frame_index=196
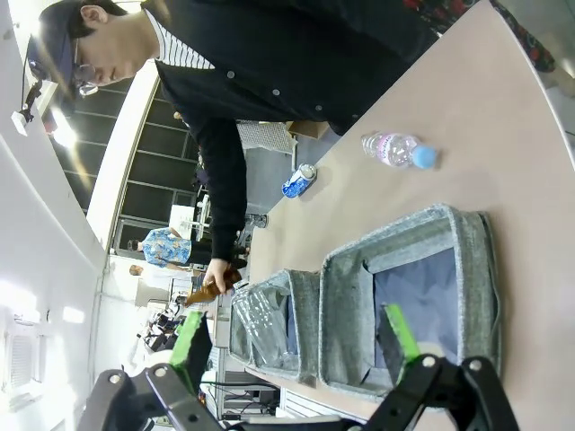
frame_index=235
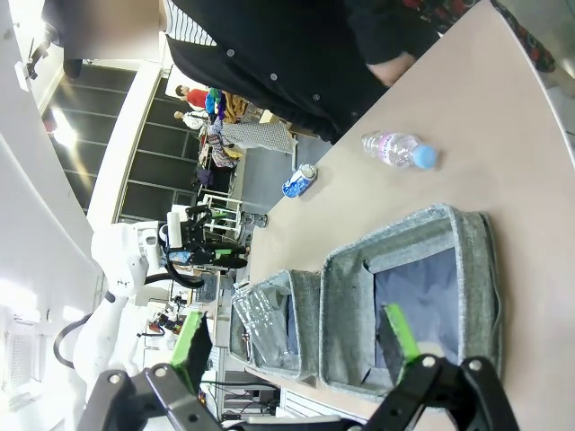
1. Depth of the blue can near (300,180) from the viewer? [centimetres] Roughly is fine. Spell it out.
Eighty-four centimetres.
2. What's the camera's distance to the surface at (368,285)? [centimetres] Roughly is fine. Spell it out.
Fifty-three centimetres.
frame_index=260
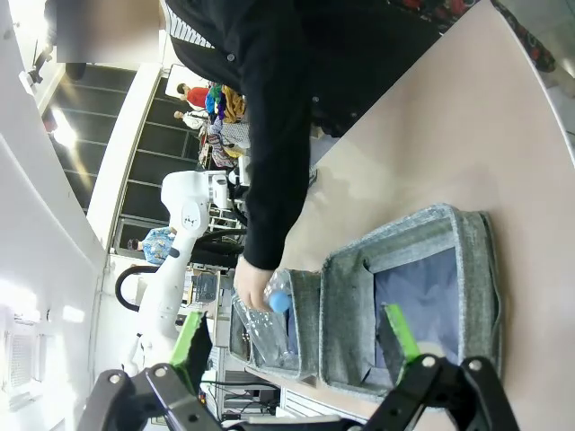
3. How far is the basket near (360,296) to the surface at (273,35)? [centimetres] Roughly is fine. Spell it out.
Forty-four centimetres.
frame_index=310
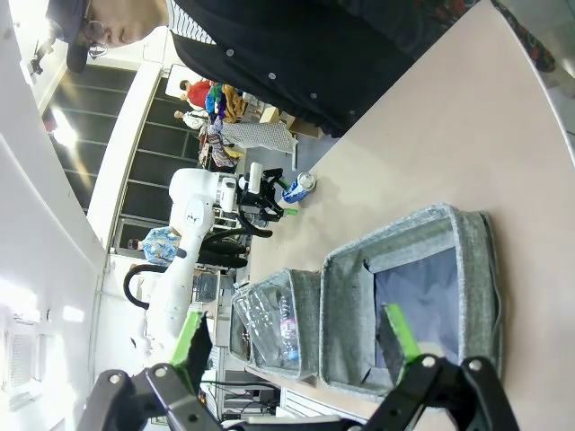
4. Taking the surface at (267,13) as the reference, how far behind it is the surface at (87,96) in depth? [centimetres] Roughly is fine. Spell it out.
Four hundred eighty-seven centimetres.
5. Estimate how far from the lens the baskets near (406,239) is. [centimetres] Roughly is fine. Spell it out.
Forty-three centimetres.
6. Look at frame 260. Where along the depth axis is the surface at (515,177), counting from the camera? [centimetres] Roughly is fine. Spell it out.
Thirty-one centimetres.
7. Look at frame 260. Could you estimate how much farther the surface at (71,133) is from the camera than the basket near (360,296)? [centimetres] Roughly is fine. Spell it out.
Four hundred fifty-eight centimetres.
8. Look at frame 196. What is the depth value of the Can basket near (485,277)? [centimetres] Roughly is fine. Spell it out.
Twenty-nine centimetres.
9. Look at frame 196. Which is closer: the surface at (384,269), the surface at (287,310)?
The surface at (384,269).
